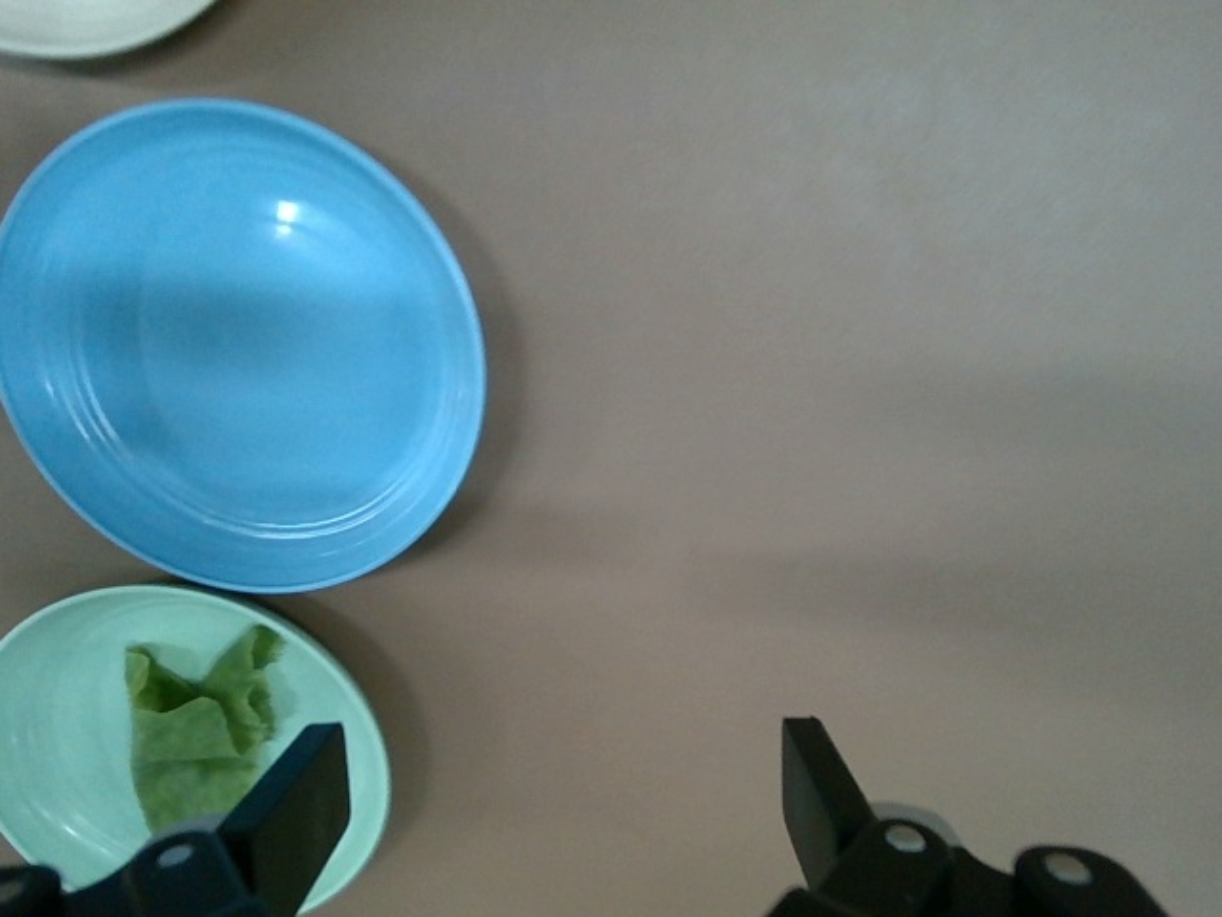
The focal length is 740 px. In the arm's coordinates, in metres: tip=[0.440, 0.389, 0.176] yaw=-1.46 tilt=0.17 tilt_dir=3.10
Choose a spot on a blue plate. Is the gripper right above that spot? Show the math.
Blue plate: at (243, 344)
Where the gripper would land: (597, 482)
Gap right in the image ≈ -0.150 m
Gap up in the image ≈ 0.065 m
Image right, in the arm's axes = (cos(yaw), sin(yaw)) = (cos(-1.46), sin(-1.46)) = (0.111, -0.994)
Image up, in the arm's axes = (-sin(yaw), cos(yaw)) = (0.994, 0.111)
Move = gap right × image right + gap up × image up = -0.150 × (0.111, -0.994) + 0.065 × (0.994, 0.111) = (0.048, 0.156) m
Goal = tip + move = (0.440, 0.389) + (0.048, 0.156) = (0.488, 0.545) m
Distance to move = √(0.048² + 0.156²) = 0.163 m
Lined up (within 0.02 m)? 0.163 ≥ 0.02, so no
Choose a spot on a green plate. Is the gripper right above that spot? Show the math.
Green plate: at (69, 810)
Where the gripper would land: (597, 482)
Gap right in the image ≈ -0.271 m
Gap up in the image ≈ -0.169 m
Image right, in the arm's axes = (cos(yaw), sin(yaw)) = (cos(-1.46), sin(-1.46)) = (0.111, -0.994)
Image up, in the arm's axes = (-sin(yaw), cos(yaw)) = (0.994, 0.111)
Move = gap right × image right + gap up × image up = -0.271 × (0.111, -0.994) + (-0.169) × (0.994, 0.111) = (-0.198, 0.251) m
Goal = tip + move = (0.440, 0.389) + (-0.198, 0.251) = (0.242, 0.640) m
Distance to move = √((-0.198)² + 0.251²) = 0.320 m
Lined up (within 0.02 m)? 0.320 ≥ 0.02, so no
